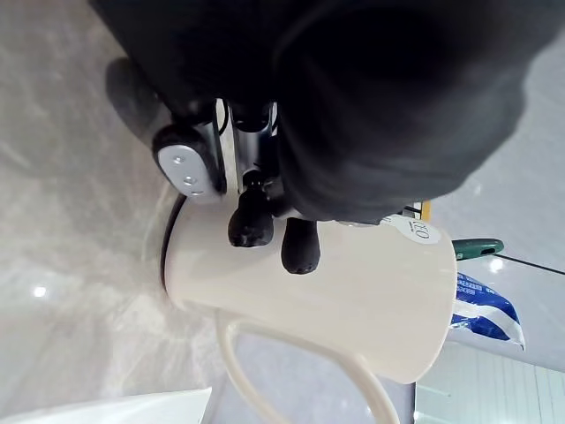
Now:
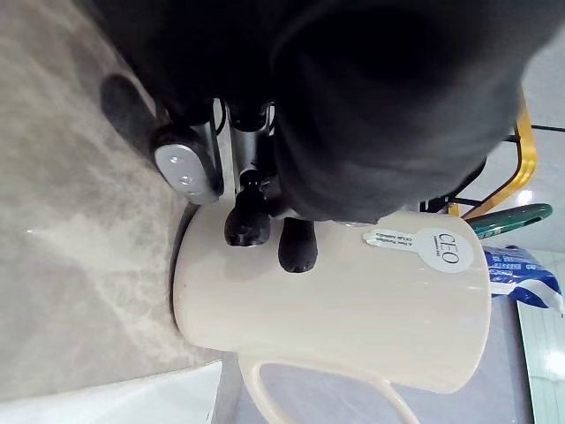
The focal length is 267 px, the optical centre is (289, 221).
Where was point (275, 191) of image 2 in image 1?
on the gripper
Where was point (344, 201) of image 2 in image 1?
on the gripper
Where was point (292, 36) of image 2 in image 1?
on the gripper
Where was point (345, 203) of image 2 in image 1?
on the gripper
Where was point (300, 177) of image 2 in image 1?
on the gripper
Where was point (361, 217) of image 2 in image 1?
on the gripper
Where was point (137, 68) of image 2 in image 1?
on the gripper
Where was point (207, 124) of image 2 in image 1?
on the gripper
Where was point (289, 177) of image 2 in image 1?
on the gripper
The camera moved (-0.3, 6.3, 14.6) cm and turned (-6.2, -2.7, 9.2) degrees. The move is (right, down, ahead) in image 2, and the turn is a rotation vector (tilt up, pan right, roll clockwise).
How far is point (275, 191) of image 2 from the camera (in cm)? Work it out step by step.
Match in image 1: it moves with the camera, so can't triangulate
Depth by eye ≈ 10.2 cm
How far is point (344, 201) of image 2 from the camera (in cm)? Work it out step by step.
Match in image 1: it moves with the camera, so can't triangulate
Depth by eye ≈ 7.1 cm
